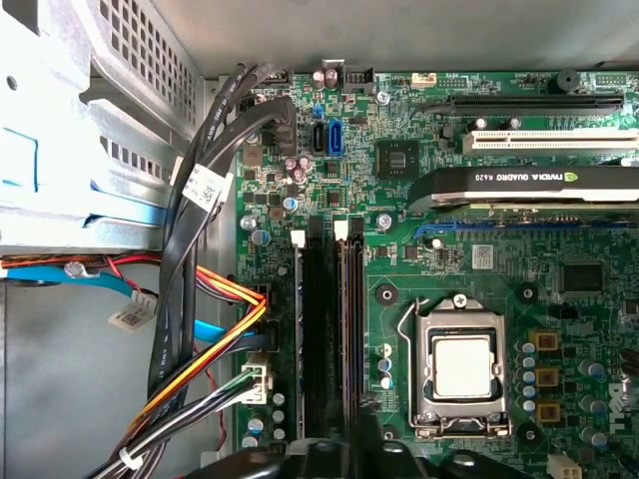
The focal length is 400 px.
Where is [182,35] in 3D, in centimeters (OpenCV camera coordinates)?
(-6.1, -9.5, 17.8)

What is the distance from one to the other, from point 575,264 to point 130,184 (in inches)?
8.40

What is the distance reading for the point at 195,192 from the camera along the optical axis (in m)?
0.141

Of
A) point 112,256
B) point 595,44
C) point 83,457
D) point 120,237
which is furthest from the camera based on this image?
point 83,457

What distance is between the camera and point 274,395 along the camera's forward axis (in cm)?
19.7

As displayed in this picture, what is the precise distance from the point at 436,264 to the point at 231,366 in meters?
0.121

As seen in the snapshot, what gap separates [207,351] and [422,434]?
119 mm

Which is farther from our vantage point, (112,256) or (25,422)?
(25,422)

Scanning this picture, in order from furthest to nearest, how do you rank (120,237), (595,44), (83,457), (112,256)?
1. (83,457)
2. (595,44)
3. (112,256)
4. (120,237)

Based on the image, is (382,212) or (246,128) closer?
(246,128)

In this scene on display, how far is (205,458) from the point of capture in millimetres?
211

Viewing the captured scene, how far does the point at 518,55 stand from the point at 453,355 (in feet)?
0.511

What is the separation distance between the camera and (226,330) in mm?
174

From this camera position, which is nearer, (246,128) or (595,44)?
(246,128)

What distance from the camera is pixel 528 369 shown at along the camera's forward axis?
0.204 m

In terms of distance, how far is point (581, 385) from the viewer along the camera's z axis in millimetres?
205

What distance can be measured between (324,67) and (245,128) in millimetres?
71

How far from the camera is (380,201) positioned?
0.678 ft

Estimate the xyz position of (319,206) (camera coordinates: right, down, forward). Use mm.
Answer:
(1, -20, 206)

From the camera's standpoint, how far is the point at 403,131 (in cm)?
20.6

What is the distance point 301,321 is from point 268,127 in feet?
0.334

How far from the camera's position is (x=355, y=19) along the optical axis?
16.8 cm

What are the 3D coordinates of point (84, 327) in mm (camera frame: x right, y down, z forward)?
(-132, 47, 222)
